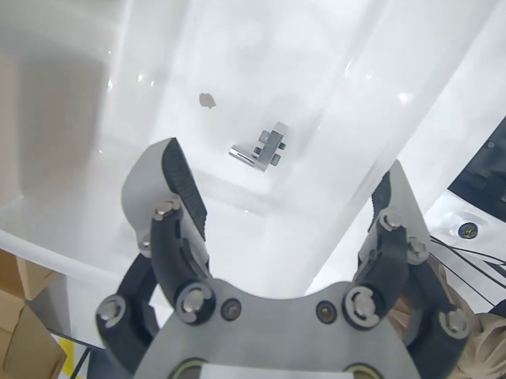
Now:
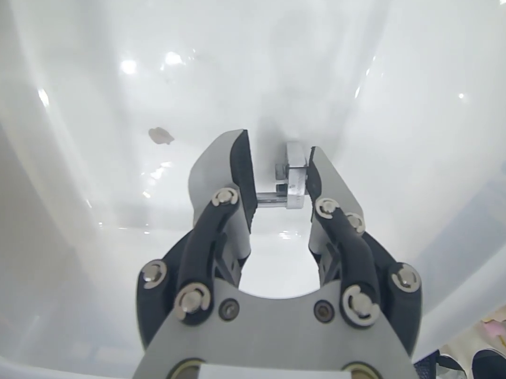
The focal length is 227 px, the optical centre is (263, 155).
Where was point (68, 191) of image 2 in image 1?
[114, 127]
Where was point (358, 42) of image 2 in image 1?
[348, 72]
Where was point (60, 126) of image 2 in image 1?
[137, 73]
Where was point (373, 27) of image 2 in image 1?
[358, 65]
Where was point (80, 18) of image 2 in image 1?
[189, 10]
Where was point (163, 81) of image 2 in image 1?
[223, 63]
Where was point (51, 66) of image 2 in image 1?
[155, 32]
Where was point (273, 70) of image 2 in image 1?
[294, 76]
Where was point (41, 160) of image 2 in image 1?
[110, 94]
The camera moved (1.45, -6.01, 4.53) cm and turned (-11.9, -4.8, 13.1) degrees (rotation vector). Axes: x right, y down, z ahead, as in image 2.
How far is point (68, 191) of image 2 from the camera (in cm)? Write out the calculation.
Same point in image 1: (114, 127)
Lens distortion: too large to triangulate
Depth by eye ≈ 14.7 cm
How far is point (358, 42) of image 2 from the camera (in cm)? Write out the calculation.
Same point in image 1: (348, 72)
Lens distortion: small
With the camera's turn undone = (348, 72) rotated by (11.9, 4.8, -13.1) degrees = (351, -14)
Disparity in y = -14 - 42 = -56 px
Pixels from centre = -14 - 155 = -169 px
Depth = (focal length × move down - pixels from centre × move ahead) / disparity = (227 × (-6.01) - (-169) × 4.53) / (-56) = (-1364.27 - (-765.57)) / (-56) = -598.7 / (-56) = 10.7 cm
